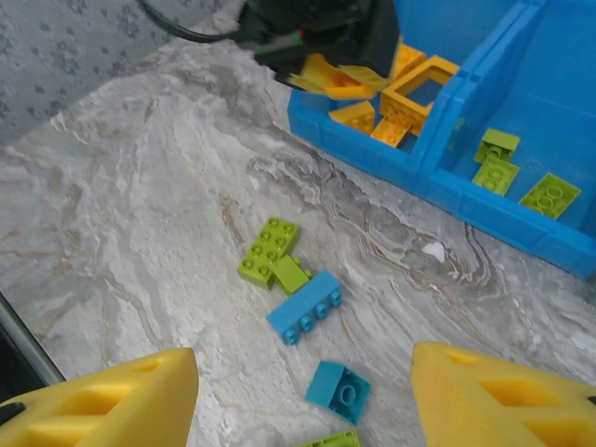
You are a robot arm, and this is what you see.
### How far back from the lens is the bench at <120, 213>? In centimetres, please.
40.0 centimetres

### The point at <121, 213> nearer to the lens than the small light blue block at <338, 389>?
No

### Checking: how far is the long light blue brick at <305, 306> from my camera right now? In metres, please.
0.288 metres

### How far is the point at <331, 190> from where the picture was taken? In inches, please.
15.3 inches

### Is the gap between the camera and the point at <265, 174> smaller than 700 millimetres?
Yes

